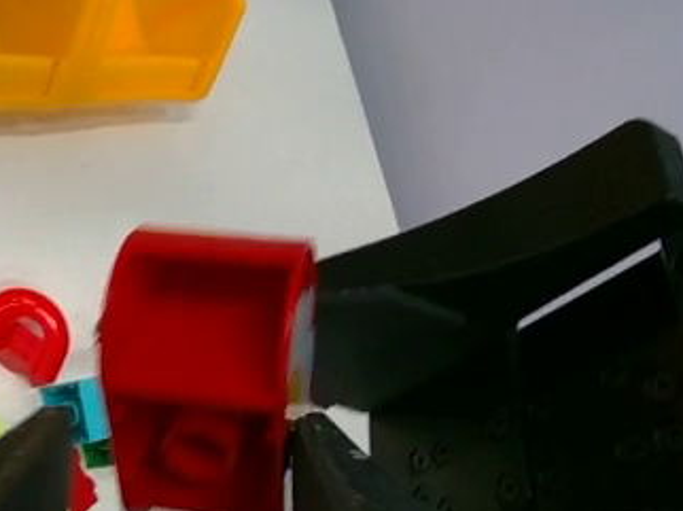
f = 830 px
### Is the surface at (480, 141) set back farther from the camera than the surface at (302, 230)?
Yes.

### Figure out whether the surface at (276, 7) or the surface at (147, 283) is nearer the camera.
The surface at (147, 283).

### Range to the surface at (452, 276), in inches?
Approx. 6.7 inches.

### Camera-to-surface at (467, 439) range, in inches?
Approx. 7.5 inches.

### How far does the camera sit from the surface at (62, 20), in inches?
Approx. 16.0 inches.

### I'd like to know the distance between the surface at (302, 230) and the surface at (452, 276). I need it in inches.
Approx. 18.6 inches.

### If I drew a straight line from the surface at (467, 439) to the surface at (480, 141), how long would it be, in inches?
Approx. 24.0 inches.

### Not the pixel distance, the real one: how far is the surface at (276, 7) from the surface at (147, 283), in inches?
Approx. 22.9 inches.

